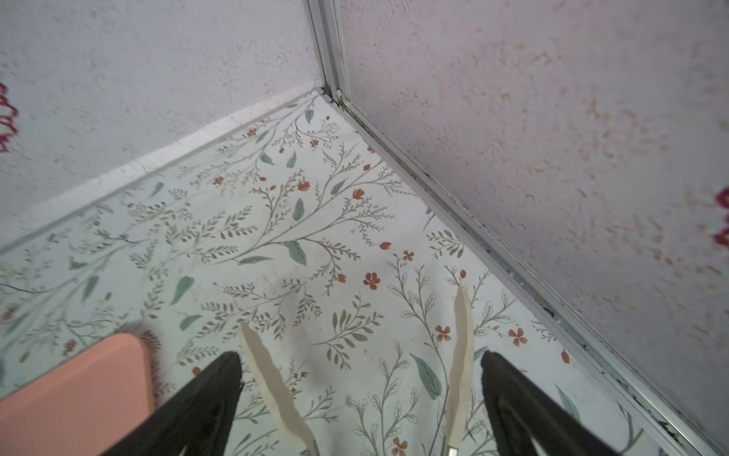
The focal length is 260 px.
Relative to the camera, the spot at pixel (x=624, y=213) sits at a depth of 18.6 centimeters.
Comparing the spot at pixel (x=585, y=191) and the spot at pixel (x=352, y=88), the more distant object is the spot at pixel (x=352, y=88).
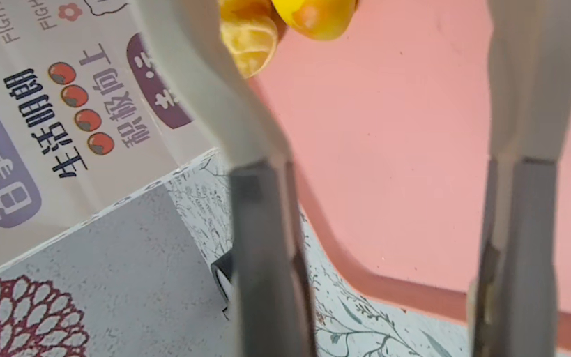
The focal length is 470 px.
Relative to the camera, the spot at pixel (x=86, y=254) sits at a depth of 83.9 centimeters.
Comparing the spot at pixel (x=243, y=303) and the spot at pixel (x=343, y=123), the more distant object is the spot at pixel (x=343, y=123).
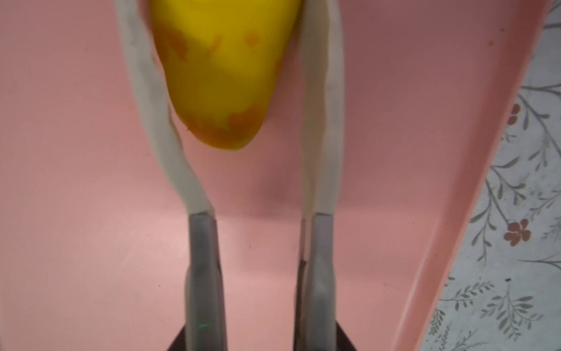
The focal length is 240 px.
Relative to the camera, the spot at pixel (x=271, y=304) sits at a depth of 15.0 centimeters.
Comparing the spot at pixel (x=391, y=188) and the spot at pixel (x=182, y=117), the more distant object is the spot at pixel (x=391, y=188).
